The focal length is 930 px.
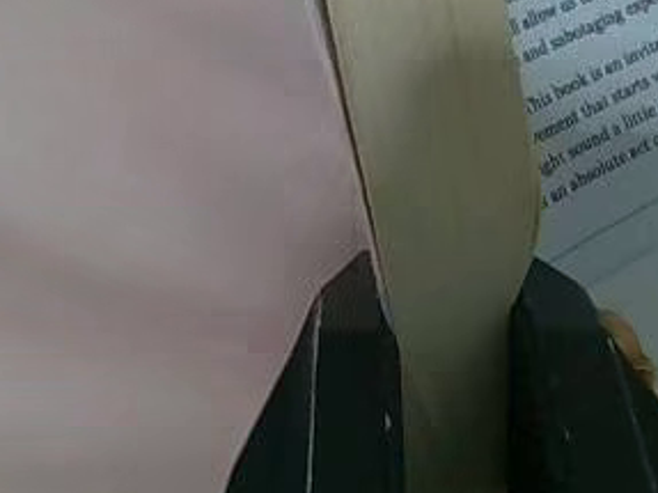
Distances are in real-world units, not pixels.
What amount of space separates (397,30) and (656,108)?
0.172 feet

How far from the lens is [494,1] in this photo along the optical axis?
8.8 cm

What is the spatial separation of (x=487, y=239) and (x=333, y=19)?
0.086 ft

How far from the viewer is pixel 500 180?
88mm

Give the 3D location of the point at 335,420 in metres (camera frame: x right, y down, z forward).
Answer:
(0.001, 0.014, 0.076)

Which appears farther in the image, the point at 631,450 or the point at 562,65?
the point at 562,65

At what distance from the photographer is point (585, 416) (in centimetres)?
7.9

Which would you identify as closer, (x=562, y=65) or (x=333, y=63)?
(x=333, y=63)

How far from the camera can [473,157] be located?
0.09 metres

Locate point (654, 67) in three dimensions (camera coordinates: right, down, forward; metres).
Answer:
(0.043, -0.024, 0.120)

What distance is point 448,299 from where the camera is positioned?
0.09 meters

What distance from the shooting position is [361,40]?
0.08m

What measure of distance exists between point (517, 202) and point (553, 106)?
3.5cm

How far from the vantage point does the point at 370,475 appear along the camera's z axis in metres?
0.07

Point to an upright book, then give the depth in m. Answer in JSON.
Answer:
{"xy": [588, 76], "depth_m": 0.120}

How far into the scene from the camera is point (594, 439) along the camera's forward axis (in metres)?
0.08

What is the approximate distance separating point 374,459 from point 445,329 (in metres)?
0.02
